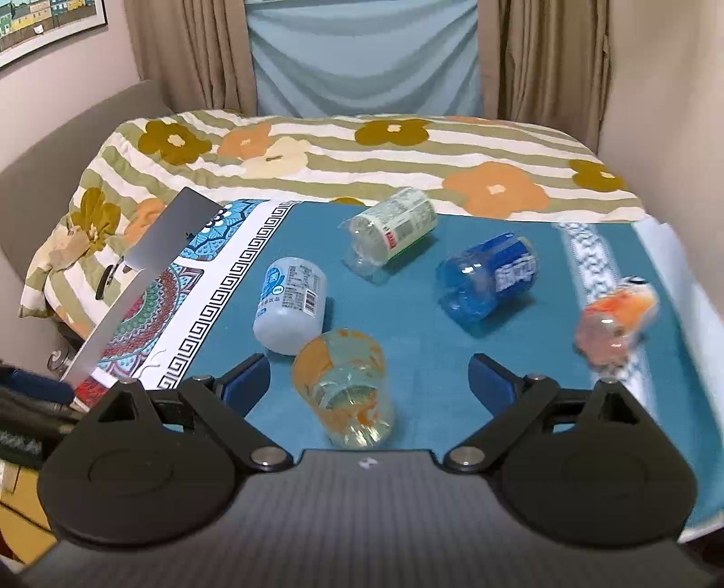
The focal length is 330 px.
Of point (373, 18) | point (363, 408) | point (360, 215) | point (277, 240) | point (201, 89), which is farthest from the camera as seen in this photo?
point (201, 89)

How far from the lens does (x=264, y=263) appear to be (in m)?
0.41

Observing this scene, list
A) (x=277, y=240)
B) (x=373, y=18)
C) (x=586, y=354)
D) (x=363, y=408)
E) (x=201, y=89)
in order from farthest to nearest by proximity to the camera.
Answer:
(x=201, y=89) → (x=373, y=18) → (x=277, y=240) → (x=586, y=354) → (x=363, y=408)

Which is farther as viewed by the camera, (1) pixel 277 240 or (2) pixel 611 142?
(2) pixel 611 142

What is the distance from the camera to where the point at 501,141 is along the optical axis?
1.01 meters

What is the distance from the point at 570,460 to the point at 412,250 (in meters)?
0.36

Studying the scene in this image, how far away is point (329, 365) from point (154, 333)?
26.3 cm

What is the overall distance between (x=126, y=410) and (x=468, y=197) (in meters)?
0.84

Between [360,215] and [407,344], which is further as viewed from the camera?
[360,215]

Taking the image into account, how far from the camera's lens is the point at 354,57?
133.6 cm

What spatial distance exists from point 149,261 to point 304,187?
1.557 ft

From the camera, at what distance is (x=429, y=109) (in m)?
1.47

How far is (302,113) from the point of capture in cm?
157.3

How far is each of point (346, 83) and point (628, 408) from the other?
168.7 cm

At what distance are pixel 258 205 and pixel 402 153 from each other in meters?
0.61

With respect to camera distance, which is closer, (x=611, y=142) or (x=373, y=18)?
(x=611, y=142)

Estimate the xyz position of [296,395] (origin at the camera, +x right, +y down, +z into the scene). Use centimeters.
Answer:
(-6.1, 10.2, 27.7)

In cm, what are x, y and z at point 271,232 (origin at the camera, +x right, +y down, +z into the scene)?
(-13.1, -6.4, 45.3)

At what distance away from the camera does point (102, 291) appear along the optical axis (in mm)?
694

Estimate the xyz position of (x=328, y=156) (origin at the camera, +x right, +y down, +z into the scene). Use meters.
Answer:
(-0.120, -0.386, 1.019)

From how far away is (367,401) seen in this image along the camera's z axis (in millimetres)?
194

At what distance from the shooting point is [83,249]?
2.671 ft

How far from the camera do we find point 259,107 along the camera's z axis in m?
1.57
